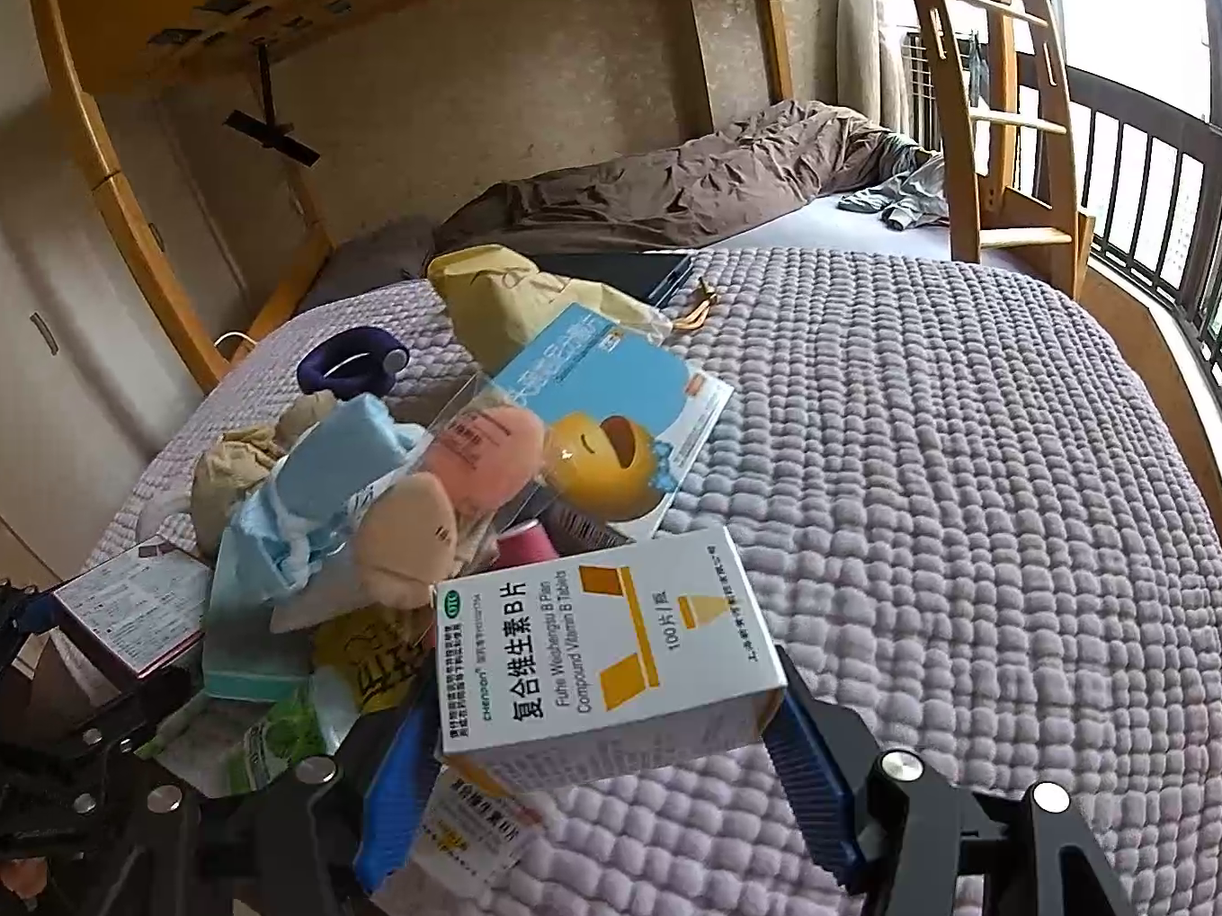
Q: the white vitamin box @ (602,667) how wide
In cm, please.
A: I'd estimate 6 centimetres.
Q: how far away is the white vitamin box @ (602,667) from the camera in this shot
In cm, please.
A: That's 10 centimetres.
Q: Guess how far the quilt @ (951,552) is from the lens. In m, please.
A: Estimated at 0.17 metres.
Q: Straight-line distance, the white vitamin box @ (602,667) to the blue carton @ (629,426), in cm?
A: About 13 centimetres apart.
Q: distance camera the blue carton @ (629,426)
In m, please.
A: 0.20 metres.
